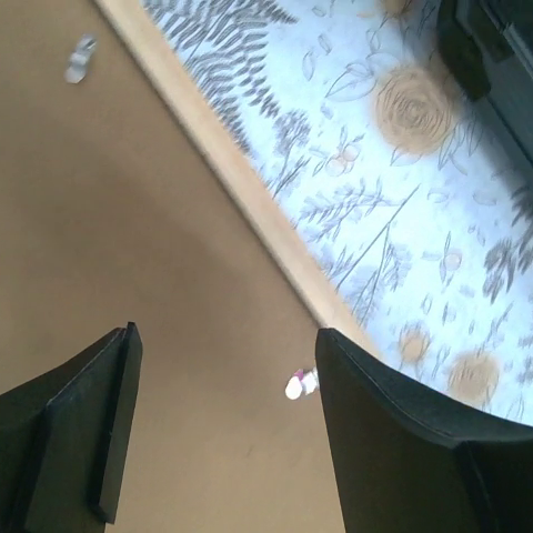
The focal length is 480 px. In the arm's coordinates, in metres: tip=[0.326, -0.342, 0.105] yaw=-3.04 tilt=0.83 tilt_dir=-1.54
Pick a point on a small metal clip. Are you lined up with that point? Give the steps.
Small metal clip: pixel (80, 58)
Going straight down, the gripper lands at: (215, 303)
Gap right in the picture ≈ -0.062 m
Gap up in the picture ≈ 0.112 m
Picture right, in the arm's axes = (cos(yaw), sin(yaw)) = (cos(-3.04), sin(-3.04)) = (-0.995, -0.101)
Picture up, in the arm's axes = (-sin(yaw), cos(yaw)) = (0.101, -0.995)
Move = gap right × picture right + gap up × picture up = -0.062 × (-0.995, -0.101) + 0.112 × (0.101, -0.995) = (0.073, -0.105) m
Target = tip + move = (0.326, -0.342) + (0.073, -0.105) = (0.399, -0.447) m
Distance to move = √(0.073² + (-0.105)²) = 0.128 m
Lined up (within 0.02 m)? 0.128 ≥ 0.02, so no
